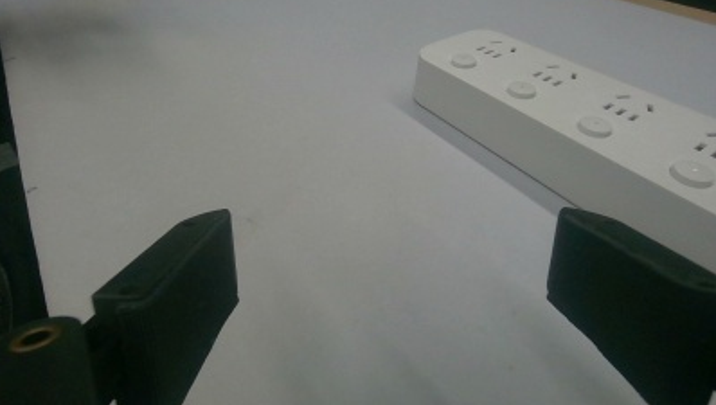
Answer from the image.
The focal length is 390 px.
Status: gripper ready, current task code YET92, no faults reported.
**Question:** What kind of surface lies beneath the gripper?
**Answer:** A plain, pale, flat surface lies beneath the gripper.

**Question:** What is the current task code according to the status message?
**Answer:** The current task code is YET92.

**Question:** Along the camera's viewing axis, how much farther is pixel (537, 402) than pixel (653, 382) in centimetres?
**Answer:** 5.6 centimetres

**Question:** Estimate how far from the lens the strip at (590, 123) is. (Unit: centimetres)
**Answer:** 18.1 centimetres

**Question:** What's the camera's distance to pixel (686, 130) in centimetres?
**Answer:** 17.9 centimetres

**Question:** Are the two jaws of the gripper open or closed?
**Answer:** The jaws of the gripper are open.

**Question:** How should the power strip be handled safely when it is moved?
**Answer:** It should be disconnected from the mains and gripped firmly by its long sides, without pressing the buttons.

**Question:** From where this photo was taken, how far away is pixel (267, 18) in centimetres?
**Answer:** 37.0 centimetres

